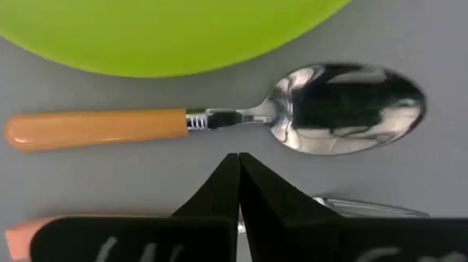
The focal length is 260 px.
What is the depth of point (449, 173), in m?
0.124
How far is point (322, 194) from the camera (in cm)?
13.2
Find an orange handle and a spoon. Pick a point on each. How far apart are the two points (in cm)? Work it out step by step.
Orange handle: pixel (43, 132), depth ≈ 13.1 cm
Spoon: pixel (340, 108), depth ≈ 12.1 cm
Gap across the image ≈ 14.5 cm
Depth gap = 13.1 − 12.1 = 1.0 cm
Distance = √(gap across the image² + depth gap²) = √(14.5² + 1.0²) = 14.5 cm
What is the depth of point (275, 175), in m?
0.083
